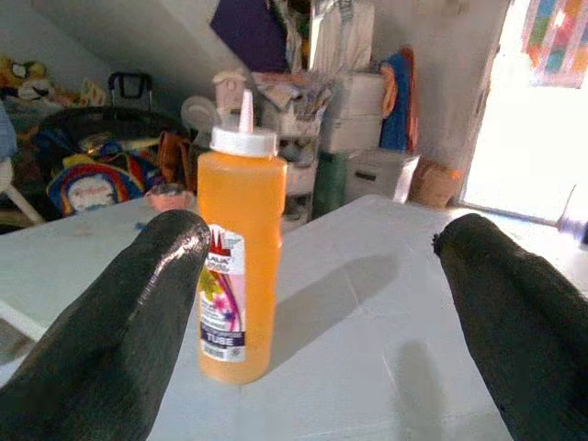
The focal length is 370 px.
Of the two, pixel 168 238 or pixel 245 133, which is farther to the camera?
pixel 245 133

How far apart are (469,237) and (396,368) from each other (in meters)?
0.24

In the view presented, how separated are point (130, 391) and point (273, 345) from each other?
262 mm

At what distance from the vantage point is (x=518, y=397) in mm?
70

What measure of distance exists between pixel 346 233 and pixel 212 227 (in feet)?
1.19

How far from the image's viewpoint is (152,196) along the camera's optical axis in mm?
1233

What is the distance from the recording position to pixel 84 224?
111.7 centimetres

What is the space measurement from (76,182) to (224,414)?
54.49 inches

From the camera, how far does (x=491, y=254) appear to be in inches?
3.19

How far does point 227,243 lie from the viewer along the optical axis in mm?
219

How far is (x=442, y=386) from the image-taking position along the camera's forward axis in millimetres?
284

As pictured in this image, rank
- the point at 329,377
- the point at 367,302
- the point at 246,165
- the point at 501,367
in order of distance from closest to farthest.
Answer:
the point at 501,367 < the point at 246,165 < the point at 329,377 < the point at 367,302

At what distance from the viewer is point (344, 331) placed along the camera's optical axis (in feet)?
1.11

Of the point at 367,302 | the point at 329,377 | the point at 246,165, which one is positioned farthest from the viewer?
the point at 367,302

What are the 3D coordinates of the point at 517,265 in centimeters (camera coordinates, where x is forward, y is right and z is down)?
(7.5, 4.5, 1.0)

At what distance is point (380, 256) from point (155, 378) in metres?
0.45

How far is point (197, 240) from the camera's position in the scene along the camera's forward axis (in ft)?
0.30

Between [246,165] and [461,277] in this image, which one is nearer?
[461,277]

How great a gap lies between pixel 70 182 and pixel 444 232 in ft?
5.05

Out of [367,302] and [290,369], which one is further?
[367,302]

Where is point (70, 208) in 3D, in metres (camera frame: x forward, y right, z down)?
(1.376, -0.826, -0.030)

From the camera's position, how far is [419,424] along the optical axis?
0.25m

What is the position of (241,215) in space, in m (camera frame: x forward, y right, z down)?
(0.216, -0.030, 0.000)
